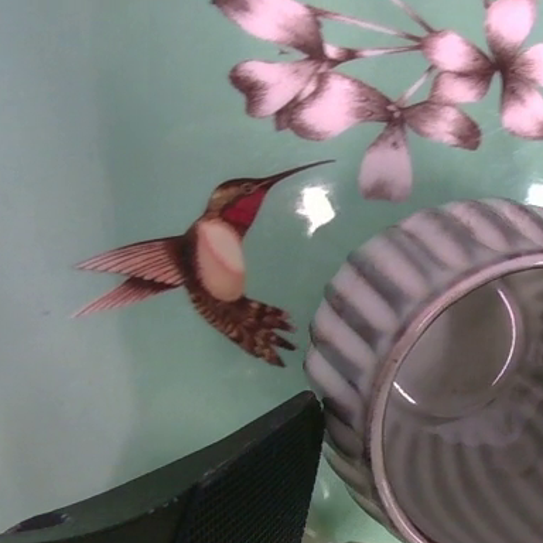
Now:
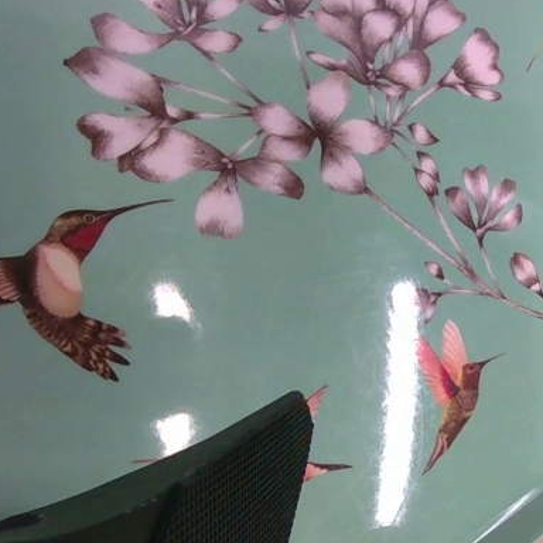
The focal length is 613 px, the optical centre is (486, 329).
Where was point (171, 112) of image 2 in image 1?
[331, 52]
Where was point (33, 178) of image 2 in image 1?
[187, 145]
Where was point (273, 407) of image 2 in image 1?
on the gripper
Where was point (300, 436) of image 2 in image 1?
on the gripper
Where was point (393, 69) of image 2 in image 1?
out of view
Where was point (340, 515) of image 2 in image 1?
hidden
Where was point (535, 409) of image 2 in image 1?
out of view
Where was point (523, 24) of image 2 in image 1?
out of view
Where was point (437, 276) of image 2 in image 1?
out of view
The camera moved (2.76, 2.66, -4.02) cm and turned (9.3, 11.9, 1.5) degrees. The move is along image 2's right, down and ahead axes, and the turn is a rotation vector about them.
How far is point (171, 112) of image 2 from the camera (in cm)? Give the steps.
Same point in image 1: (331, 52)
Lens distortion: small
Corrected for the turn = (331, 52) rotated by (-9.3, -11.9, -1.5) degrees = (193, 154)
Disparity in y = 154 - 112 = 42 px
Pixels from centre = 154 - 329 = -175 px
Depth = (focal length * move down - pixels from centre * move ahead) / disparity = (613 * 2.66 - (-175) * (-4.02)) / 42 = (1630.58 - 703.5) / 42 = 927.08 / 42 = 22.1 cm
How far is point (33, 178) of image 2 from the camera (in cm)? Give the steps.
Same point in image 1: (187, 145)
Lens distortion: too large to triangulate
Estimated depth ~ 19.7 cm
